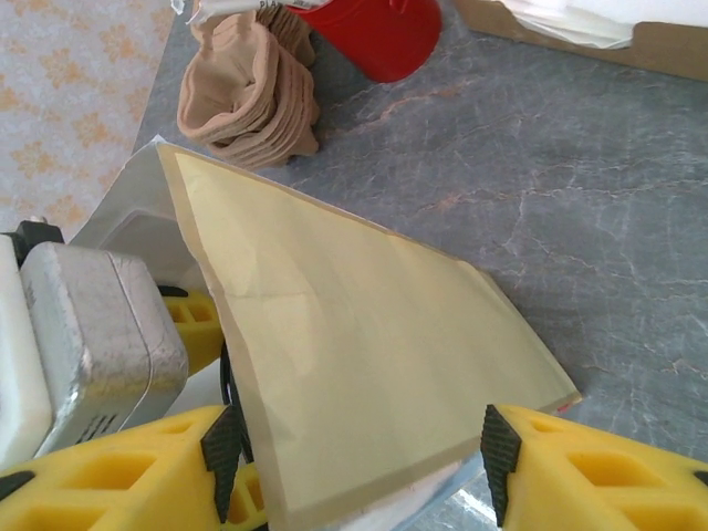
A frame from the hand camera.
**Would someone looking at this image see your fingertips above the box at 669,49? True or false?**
false

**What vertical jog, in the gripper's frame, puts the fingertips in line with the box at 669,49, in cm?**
up by 7.5 centimetres

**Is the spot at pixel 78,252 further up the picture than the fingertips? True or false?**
true

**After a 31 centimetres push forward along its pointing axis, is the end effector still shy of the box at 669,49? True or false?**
false

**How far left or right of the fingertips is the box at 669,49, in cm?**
right by 18.6 centimetres

